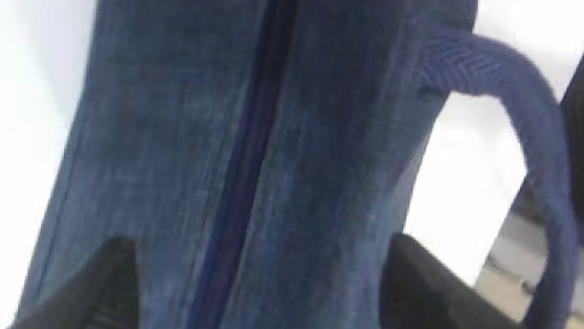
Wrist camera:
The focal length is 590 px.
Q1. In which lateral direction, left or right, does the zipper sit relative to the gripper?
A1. Left.

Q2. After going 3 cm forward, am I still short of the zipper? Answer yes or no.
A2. Yes.

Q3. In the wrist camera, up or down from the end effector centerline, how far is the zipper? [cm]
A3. Down by 4.6 cm.

